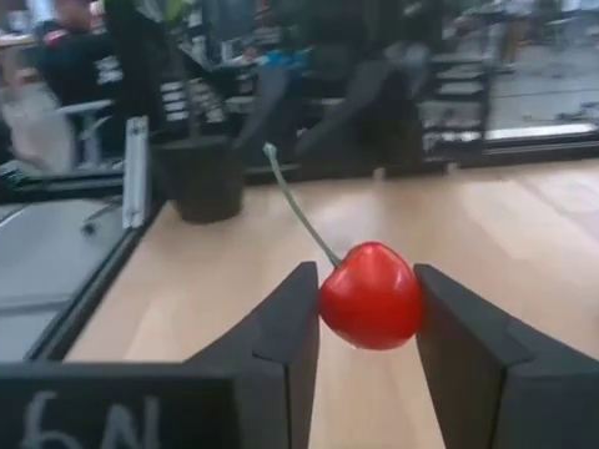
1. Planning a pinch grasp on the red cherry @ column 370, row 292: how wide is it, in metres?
Roughly 0.023 metres.
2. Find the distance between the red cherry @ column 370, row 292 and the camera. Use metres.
Roughly 0.091 metres.
